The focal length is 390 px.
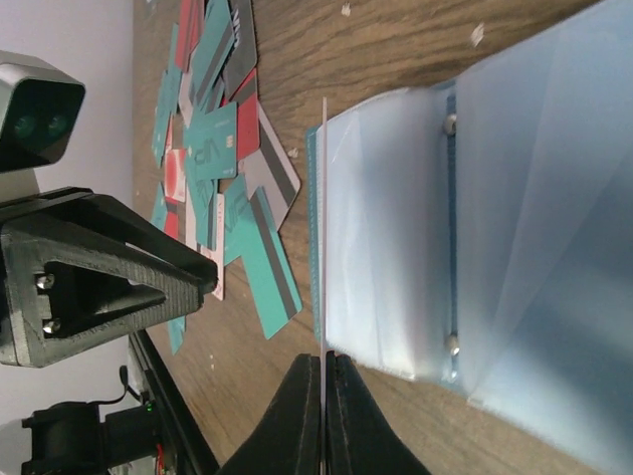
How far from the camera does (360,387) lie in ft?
0.24

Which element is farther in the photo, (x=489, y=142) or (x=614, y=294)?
(x=489, y=142)

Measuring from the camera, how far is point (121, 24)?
663mm

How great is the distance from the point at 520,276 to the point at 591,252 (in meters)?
0.02

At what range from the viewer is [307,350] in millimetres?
214

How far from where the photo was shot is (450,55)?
0.13 metres

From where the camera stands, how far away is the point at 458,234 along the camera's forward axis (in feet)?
0.39

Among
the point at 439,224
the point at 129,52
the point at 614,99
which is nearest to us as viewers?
the point at 614,99

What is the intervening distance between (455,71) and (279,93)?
0.12 metres

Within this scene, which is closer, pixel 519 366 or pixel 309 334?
pixel 519 366

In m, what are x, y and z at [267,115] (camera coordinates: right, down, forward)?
(-0.030, -0.075, 0.243)

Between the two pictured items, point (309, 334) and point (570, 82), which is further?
point (309, 334)

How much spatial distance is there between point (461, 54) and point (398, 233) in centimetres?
6.2

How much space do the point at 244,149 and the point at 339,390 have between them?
0.727ft

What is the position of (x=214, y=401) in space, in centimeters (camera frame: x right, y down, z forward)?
(-9.0, 14.5, 34.6)

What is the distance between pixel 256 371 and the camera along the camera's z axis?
0.27 m

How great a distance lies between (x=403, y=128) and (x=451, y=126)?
1.5 centimetres

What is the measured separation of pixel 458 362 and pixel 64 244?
15.8cm

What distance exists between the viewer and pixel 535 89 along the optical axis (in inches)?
3.57

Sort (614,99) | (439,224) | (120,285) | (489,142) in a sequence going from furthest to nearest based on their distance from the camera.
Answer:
(120,285) → (439,224) → (489,142) → (614,99)

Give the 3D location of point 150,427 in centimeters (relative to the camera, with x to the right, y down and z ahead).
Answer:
(-20.8, 23.8, 48.8)

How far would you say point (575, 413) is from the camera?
0.09 metres

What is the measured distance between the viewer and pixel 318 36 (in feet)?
0.64
